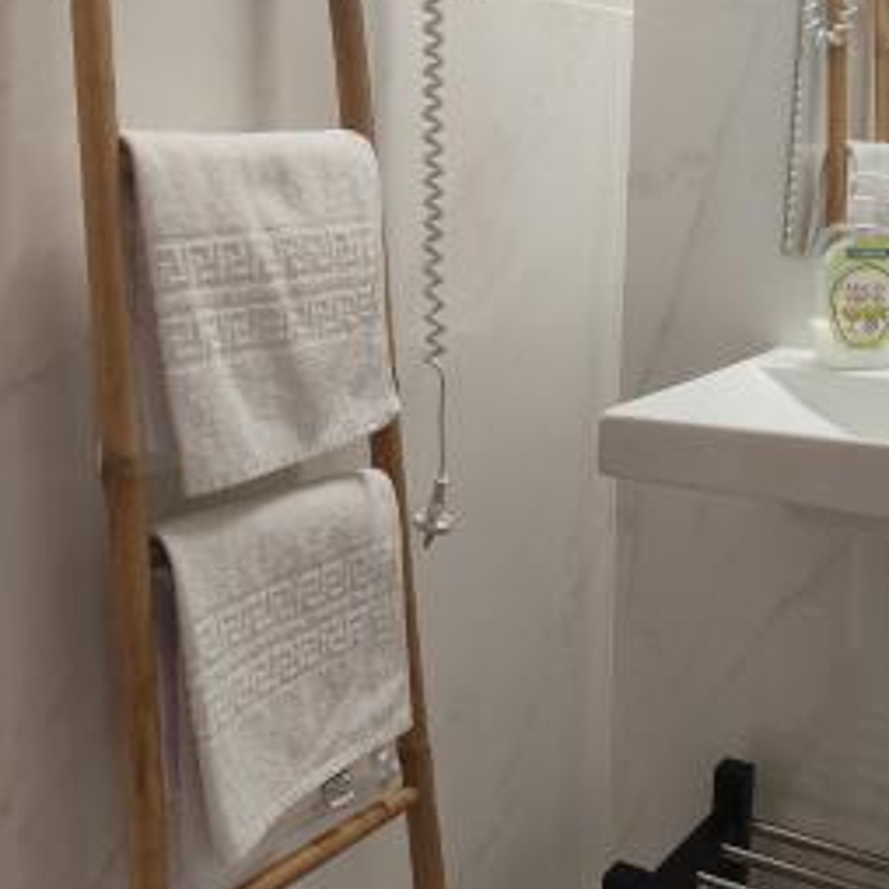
> For this image, determine the depth of the white towel @ column 288, row 649.
1.75 meters.
